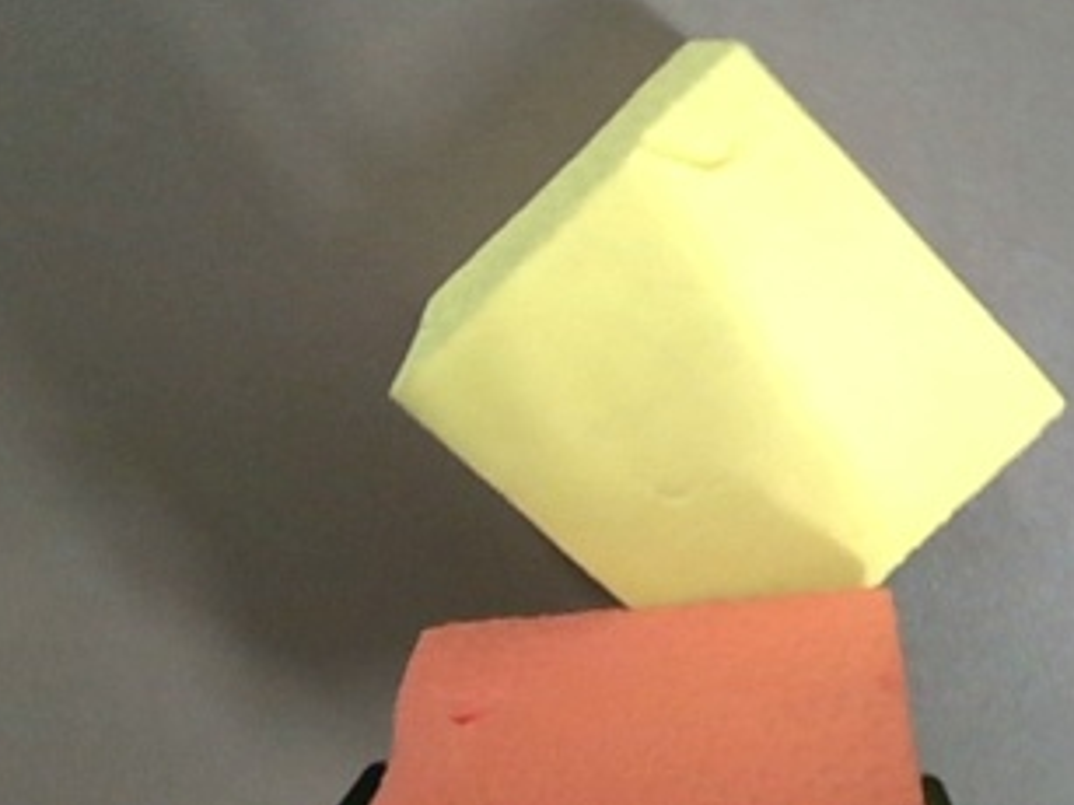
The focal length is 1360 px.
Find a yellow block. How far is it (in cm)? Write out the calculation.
Location: (729, 334)
Endpoints: (556, 545), (895, 206)
Size in the image = sqrt((895 - 556)^2 + (545 - 206)^2) = 479 px
Real size ≈ 5.8 cm
Distance from the camera = focal length * real size / size in the image = 1360 * 5.8 / 479 = 16.5 cm
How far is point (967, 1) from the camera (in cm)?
21.9
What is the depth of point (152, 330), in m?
0.214
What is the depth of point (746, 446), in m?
0.167
